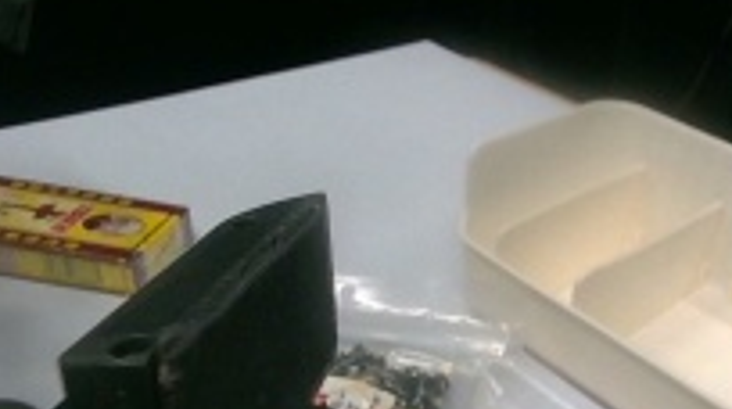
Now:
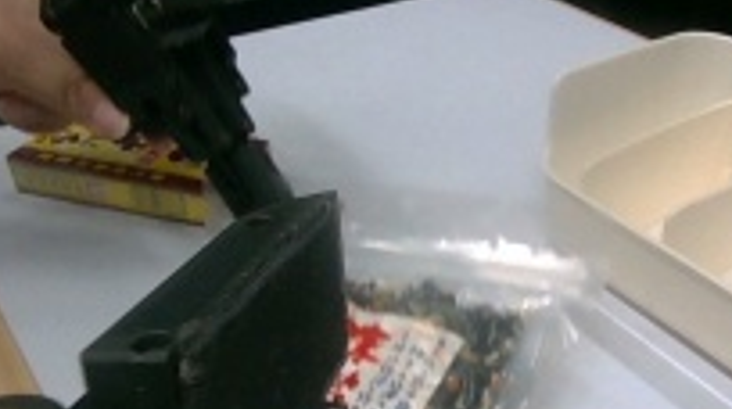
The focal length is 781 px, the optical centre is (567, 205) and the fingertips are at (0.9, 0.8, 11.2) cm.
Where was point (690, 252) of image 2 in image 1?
[598, 314]
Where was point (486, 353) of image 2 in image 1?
out of view
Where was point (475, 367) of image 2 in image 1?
out of view
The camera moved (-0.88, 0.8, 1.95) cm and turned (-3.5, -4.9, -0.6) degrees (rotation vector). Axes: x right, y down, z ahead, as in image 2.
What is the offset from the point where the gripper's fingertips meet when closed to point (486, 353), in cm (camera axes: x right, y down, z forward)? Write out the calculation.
Match in image 1: out of view, so can't triangulate
Depth by eye ≈ 32.1 cm
Right of the camera = (x - centre x) · depth / focal length = (486 - 567) · 32.1 / 781 = -3.3 cm
Down from the camera = (y - centre y) · depth / focal length = (353 - 205) · 32.1 / 781 = 6.1 cm
From the fingertips = (right, down, depth) - fingertips = (-3.3, 6.1, 32.1) - (0.9, 0.8, 11.2) = (-4.2, 5.3, 20.9) cm
If I closed now, would that point be between the fingertips? no
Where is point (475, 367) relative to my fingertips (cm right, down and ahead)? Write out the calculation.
Match in image 1: out of view, so can't triangulate
Depth by eye ≈ 31.1 cm
Right of the camera = (x - centre x) · depth / focal length = (475 - 567) · 31.1 / 781 = -3.7 cm
Down from the camera = (y - centre y) · depth / focal length = (367 - 205) · 31.1 / 781 = 6.5 cm
From the fingertips = (right, down, depth) - fingertips = (-3.7, 6.5, 31.1) - (0.9, 0.8, 11.2) = (-4.6, 5.7, 19.9) cm
If I closed now, would that point be between the fingertips? no
